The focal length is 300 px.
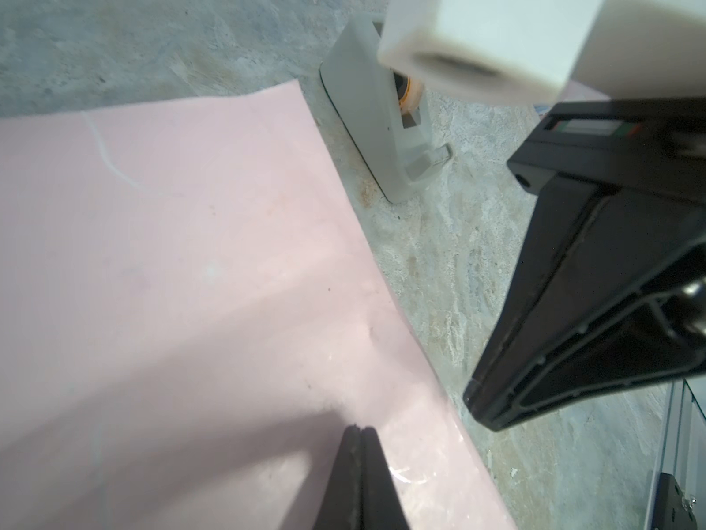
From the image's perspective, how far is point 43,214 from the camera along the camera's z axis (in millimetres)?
72

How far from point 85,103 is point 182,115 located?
11.5 centimetres

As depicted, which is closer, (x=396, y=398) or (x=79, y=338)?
(x=79, y=338)

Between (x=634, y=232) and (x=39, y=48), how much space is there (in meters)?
0.252

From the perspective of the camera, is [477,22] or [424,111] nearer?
[477,22]

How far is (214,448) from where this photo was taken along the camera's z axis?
7.6 centimetres

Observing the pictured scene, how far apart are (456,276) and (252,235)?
209 millimetres

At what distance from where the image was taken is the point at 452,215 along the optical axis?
278 mm

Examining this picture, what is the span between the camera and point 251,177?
0.092 meters

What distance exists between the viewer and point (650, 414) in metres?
0.382

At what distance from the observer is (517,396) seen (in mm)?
95

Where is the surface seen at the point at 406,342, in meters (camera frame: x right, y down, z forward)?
(0.021, 0.029, 0.115)

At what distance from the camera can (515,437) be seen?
9.57 inches

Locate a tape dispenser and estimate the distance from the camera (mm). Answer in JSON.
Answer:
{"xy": [387, 133], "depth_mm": 215}

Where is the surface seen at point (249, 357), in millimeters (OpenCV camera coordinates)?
(-29, 25, 85)

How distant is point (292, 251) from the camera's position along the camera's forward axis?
96mm

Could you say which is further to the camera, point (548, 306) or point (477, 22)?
point (548, 306)

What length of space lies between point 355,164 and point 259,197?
0.154 metres
